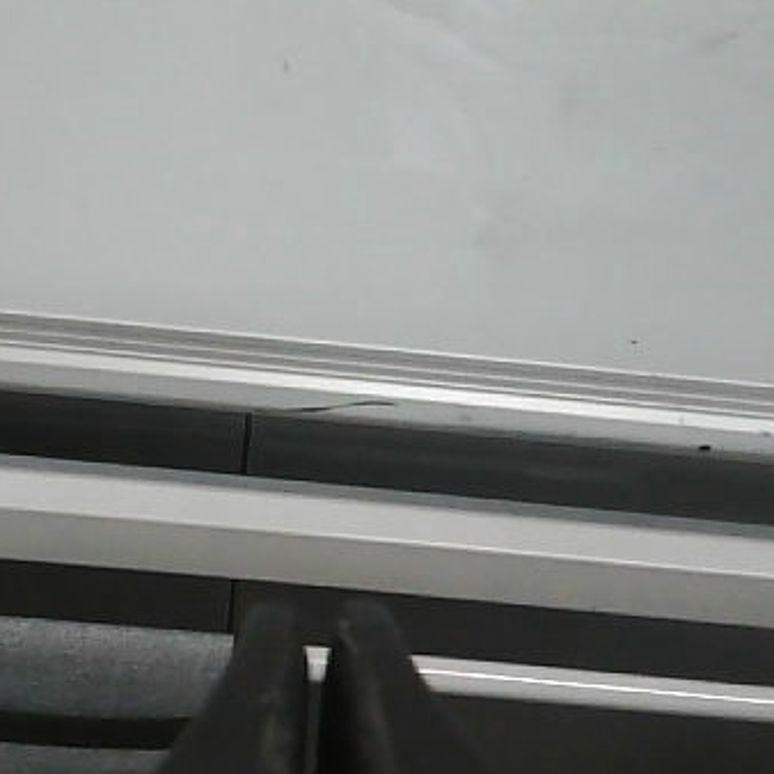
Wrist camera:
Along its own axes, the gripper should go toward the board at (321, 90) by 0.2 cm right and 4.4 cm up.
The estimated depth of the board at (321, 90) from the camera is 22.1 cm.
